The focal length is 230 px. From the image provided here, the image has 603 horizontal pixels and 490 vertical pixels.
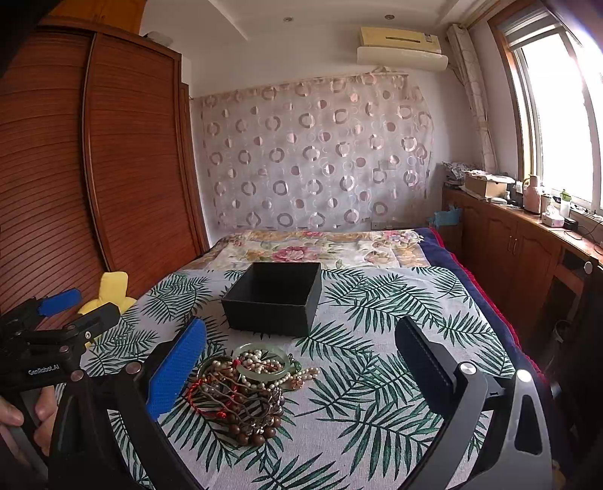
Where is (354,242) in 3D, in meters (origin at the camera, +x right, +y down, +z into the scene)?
(0.329, -0.069, 1.385)

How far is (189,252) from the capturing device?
53.95 inches

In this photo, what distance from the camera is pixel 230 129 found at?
6.550 feet

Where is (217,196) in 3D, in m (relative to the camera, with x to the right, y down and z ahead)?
(-0.876, -0.610, 2.292)

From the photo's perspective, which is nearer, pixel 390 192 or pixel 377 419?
pixel 377 419

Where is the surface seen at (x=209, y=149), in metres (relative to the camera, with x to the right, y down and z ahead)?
(-0.941, -1.089, 2.096)

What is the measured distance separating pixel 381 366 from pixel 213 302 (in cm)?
31.7

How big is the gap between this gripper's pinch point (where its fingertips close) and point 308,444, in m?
0.149

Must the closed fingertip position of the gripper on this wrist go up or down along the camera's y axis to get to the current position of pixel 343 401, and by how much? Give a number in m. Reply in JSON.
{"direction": "down", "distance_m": 0.121}

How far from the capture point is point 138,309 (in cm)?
40.0

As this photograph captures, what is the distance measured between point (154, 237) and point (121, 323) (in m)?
0.848

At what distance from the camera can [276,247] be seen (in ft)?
4.707

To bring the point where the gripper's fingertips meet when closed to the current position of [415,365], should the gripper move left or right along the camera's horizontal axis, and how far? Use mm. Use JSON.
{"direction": "right", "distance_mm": 47}

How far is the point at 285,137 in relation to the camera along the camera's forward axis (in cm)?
197.7

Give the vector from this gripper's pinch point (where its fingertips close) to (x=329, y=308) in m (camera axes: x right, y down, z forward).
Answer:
(0.046, 0.051, 0.242)

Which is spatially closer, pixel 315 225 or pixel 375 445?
pixel 375 445

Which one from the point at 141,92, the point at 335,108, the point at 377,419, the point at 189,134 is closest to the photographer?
the point at 377,419

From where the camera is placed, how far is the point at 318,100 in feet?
5.884

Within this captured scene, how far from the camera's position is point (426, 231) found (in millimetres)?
1393

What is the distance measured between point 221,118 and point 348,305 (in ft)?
7.643

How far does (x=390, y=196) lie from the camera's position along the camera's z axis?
6.655 ft

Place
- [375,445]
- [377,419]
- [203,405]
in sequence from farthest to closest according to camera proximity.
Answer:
[203,405], [377,419], [375,445]

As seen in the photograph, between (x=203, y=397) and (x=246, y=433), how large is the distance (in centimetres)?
8.1

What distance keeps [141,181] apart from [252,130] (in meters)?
1.383

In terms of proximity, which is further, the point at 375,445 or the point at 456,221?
the point at 456,221

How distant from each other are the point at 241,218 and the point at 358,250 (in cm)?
148.1

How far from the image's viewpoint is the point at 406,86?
5.180ft
